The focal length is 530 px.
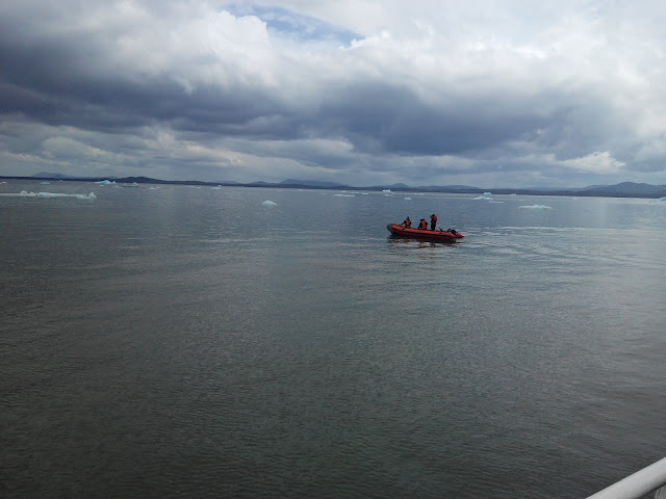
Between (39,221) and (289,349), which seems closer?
(289,349)

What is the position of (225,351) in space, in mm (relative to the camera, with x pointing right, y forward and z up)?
(-3023, 14938, -2877)

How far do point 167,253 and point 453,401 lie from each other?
1033 inches

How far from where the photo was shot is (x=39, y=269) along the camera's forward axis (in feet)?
87.4

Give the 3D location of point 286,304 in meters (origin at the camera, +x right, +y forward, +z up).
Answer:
(-1.83, 21.03, -2.16)

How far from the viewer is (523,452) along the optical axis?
31.9 ft

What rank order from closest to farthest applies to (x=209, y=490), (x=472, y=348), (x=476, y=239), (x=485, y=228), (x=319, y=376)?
(x=209, y=490) → (x=319, y=376) → (x=472, y=348) → (x=476, y=239) → (x=485, y=228)

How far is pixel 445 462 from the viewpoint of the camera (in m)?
9.37

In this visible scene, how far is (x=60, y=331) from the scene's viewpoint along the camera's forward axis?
53.6ft

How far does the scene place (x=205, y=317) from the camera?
730 inches

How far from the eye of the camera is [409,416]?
1109 centimetres

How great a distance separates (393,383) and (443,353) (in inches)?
115

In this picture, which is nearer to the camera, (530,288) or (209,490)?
(209,490)

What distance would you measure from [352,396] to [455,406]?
2272mm

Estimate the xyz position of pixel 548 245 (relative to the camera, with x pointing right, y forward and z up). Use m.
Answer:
(18.98, 46.78, 0.32)

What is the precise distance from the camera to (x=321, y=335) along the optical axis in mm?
16766

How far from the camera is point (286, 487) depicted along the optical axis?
8.55 m

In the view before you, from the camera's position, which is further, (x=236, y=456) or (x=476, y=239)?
(x=476, y=239)

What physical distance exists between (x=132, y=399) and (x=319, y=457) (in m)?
4.67

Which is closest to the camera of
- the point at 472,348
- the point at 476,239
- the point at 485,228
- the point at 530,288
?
the point at 472,348

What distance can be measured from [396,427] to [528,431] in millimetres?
2603

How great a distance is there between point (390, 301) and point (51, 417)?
13.8 meters

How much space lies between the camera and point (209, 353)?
14719 millimetres
